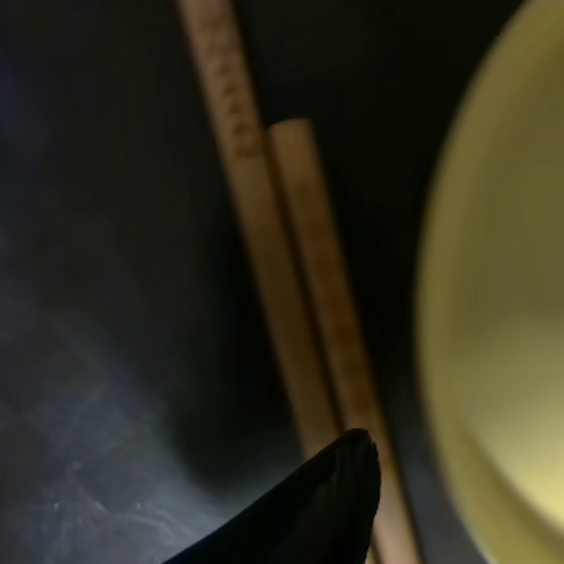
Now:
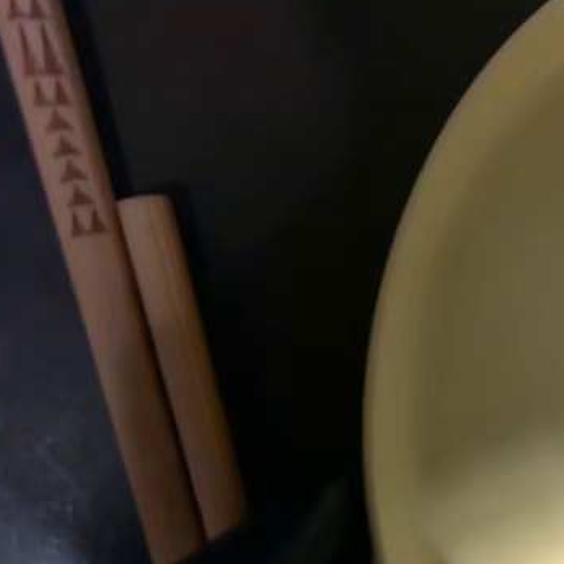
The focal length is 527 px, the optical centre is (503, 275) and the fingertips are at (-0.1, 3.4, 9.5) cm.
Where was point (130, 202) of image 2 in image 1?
[278, 126]
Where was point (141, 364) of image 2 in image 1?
[284, 261]
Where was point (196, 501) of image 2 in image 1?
[329, 370]
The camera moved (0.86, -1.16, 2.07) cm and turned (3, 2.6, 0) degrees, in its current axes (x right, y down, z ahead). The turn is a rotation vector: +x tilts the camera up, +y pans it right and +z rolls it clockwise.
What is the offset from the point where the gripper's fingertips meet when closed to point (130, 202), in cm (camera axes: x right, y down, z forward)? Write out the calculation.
Match in image 1: (278, 126)
Lens distortion: small
Without the rotation = (278, 126) rotated by (-3, -2.6, 0) degrees = (252, 153)
Disparity in x = 252 - 130 = 122 px
Pixels from centre = 252 - 503 = -251 px
Depth = (focal length * move right - pixels from centre * move ahead) / disparity = (527 * 0.86 - (-251) * 2.07) / 122 = (453.22 - (-519.57)) / 122 = 972.79 / 122 = 8.0 cm
Right of the camera = (x - centre x) * depth / focal length = (130 - 503) * 8.0 / 527 = -5.7 cm
Down from the camera = (y - centre y) * depth / focal length = (202 - 275) * 8.0 / 527 = -1.1 cm
From the fingertips = (right, down, depth) - fingertips = (-5.7, -1.1, 8.0) - (-0.1, 3.4, 9.5) = (-5.6, -4.5, -1.5) cm
Would the fingertips close on that exact spot? no
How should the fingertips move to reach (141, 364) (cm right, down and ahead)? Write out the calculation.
Match in image 1: (284, 261)
Lens distortion: small
Without the rotation = (284, 261) rotated by (-3, -2.6, 0) degrees = (255, 289)
Disparity in x = 255 - 141 = 114 px
Pixels from centre = 255 - 503 = -248 px
Depth = (focal length * move right - pixels from centre * move ahead) / disparity = (527 * 0.86 - (-248) * 2.07) / 114 = (453.22 - (-513.36)) / 114 = 966.58 / 114 = 8.5 cm
Right of the camera = (x - centre x) * depth / focal length = (141 - 503) * 8.5 / 527 = -5.8 cm
Down from the camera = (y - centre y) * depth / focal length = (364 - 275) * 8.5 / 527 = 1.4 cm
From the fingertips = (right, down, depth) - fingertips = (-5.8, 1.4, 8.5) - (-0.1, 3.4, 9.5) = (-5.7, -2.0, -1.0) cm
Would the fingertips close on that exact spot? no
